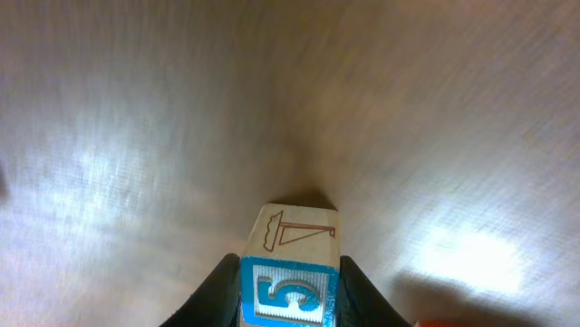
**Question:** How far is pixel (x=21, y=117) to pixel (x=121, y=301) in cm?
**Answer:** Approximately 10.0 centimeters

**Question:** What's the distance from my viewpoint to pixel (x=21, y=117) in cm?
**Answer:** Approximately 11.8 centimeters

**Question:** Which is the more faraway one, pixel (x=121, y=301) or pixel (x=171, y=96)?
**Answer:** Pixel (x=121, y=301)

**Question:** Which is the far one, pixel (x=257, y=191) or pixel (x=391, y=37)?
**Answer:** Pixel (x=257, y=191)

**Question:** If you measured straight from pixel (x=297, y=19) to pixel (x=557, y=284) with a ruler, what would you get in cm?
**Answer:** Approximately 13.0 centimeters

**Question:** Q: distance between pixel (x=257, y=191) and pixel (x=391, y=37) in cm?
**Answer:** Approximately 6.9 centimeters

**Question:** What's the distance from my viewpoint to pixel (x=297, y=19) in cm?
**Answer:** Approximately 8.7 centimeters

